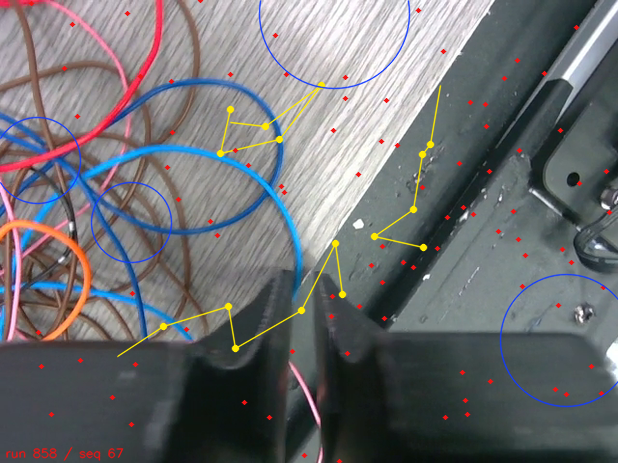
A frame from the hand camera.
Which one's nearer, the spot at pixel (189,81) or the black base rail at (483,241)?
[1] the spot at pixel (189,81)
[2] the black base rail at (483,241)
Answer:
[1] the spot at pixel (189,81)
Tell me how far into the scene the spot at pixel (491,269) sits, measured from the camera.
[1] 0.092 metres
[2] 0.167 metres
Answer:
[2] 0.167 metres
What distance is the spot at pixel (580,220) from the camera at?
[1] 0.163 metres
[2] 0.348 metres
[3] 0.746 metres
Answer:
[1] 0.163 metres
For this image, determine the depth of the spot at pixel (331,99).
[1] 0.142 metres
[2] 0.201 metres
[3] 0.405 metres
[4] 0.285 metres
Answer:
[1] 0.142 metres
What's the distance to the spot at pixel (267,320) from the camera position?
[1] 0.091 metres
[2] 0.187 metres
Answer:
[1] 0.091 metres
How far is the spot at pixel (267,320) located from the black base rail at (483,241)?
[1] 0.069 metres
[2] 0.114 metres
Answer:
[2] 0.114 metres
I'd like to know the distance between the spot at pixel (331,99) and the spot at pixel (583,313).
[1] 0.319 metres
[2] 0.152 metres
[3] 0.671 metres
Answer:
[2] 0.152 metres
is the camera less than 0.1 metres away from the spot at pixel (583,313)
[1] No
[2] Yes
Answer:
[1] No
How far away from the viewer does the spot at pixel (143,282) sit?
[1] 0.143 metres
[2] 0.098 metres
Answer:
[1] 0.143 metres
